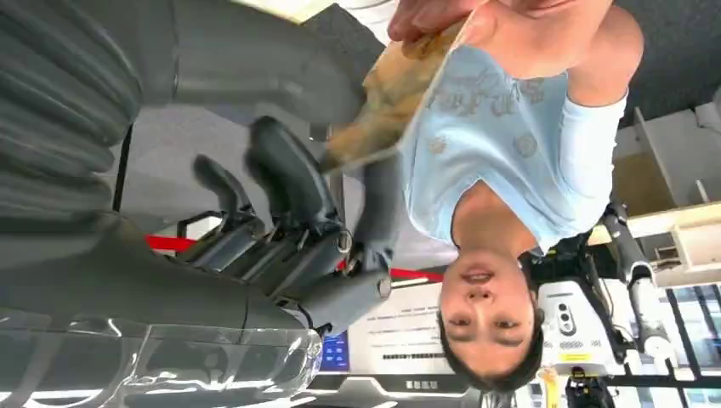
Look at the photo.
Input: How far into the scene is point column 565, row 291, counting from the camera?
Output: Point column 565, row 291 sits about 1.53 m away.
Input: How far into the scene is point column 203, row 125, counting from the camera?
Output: Point column 203, row 125 sits about 2.03 m away.
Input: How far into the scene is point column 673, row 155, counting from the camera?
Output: Point column 673, row 155 sits about 2.19 m away.
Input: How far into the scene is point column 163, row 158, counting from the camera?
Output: Point column 163, row 158 sits about 2.31 m away.
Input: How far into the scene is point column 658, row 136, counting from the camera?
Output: Point column 658, row 136 sits about 2.28 m away.
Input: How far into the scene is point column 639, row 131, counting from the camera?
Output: Point column 639, row 131 sits about 2.29 m away.
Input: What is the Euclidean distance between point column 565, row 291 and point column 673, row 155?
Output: I get 1.39 m.
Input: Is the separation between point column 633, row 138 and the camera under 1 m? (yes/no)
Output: No
